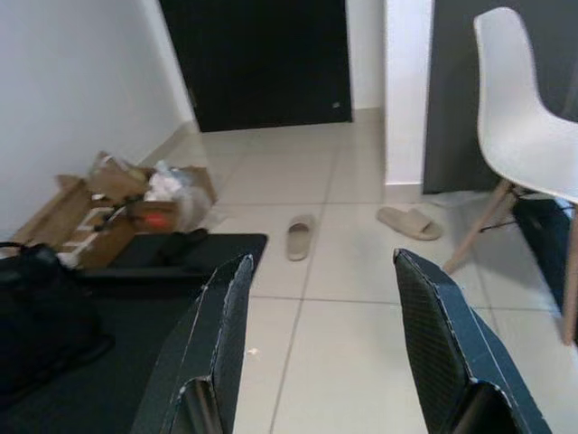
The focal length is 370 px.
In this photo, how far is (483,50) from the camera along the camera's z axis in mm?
812

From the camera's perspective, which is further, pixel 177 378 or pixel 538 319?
pixel 538 319

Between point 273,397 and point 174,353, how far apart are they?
0.901 meters

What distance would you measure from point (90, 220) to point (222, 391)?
1.476 metres

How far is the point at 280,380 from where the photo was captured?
90.5cm

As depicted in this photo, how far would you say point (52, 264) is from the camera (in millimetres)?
1003

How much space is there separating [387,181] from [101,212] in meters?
1.081

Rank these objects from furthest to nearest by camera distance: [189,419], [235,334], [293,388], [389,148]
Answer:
[389,148] > [293,388] > [235,334] > [189,419]

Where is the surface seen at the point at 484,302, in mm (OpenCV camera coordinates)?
(509, 231, 985)

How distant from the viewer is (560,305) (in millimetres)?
946

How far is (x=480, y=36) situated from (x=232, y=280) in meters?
0.932

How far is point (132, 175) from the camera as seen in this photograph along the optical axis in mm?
1442

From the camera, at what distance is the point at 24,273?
93.0 centimetres

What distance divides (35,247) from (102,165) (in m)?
0.476

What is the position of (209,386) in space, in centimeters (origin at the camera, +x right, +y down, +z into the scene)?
(-1.5, 3.0, 6.5)

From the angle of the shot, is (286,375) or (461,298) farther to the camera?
(286,375)

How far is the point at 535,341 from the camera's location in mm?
883

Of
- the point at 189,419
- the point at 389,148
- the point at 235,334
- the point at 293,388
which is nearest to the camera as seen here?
the point at 189,419

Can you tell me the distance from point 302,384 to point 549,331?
2.018 feet

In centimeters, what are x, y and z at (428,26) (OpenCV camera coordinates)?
(39.0, -55.1, 107.0)

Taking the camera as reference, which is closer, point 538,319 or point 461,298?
point 461,298

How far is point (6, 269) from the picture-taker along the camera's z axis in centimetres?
91.1

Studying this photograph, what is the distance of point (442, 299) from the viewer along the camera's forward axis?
8.1 cm
